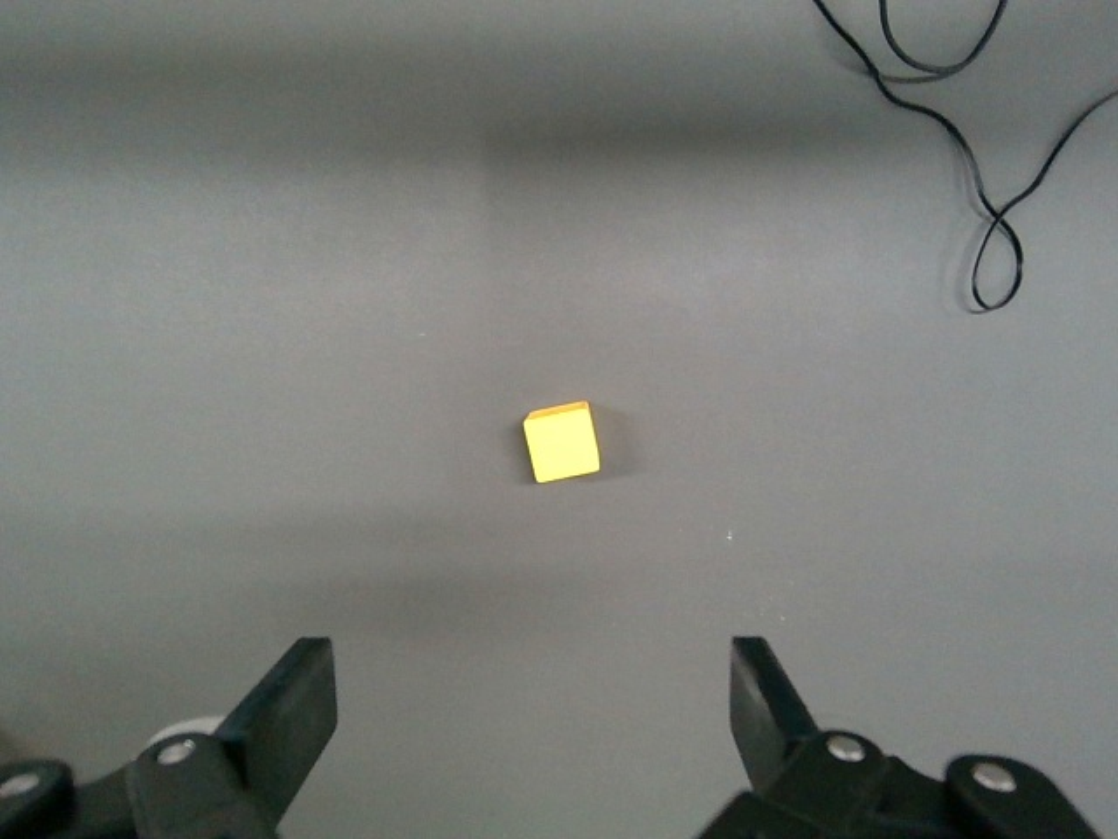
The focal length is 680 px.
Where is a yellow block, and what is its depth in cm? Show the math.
Location: (561, 432)
Edge pixels: (555, 408), (568, 476)
Span in the image = sqrt((568 - 555)^2 + (476 - 408)^2) = 69 px
Real span: about 5.4 cm
Depth = focal length * real span / span in the image = 680 * 5.4 / 69 = 53.2 cm
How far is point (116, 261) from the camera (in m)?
0.565
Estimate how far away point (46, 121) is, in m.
0.551
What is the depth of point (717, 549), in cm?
57.9
